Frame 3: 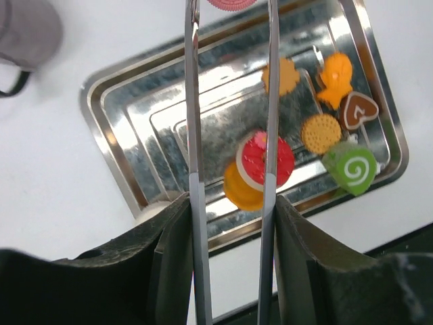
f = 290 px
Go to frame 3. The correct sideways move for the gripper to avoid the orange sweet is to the left.
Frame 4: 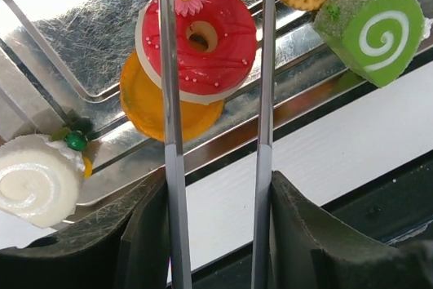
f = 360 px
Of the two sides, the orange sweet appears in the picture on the left.
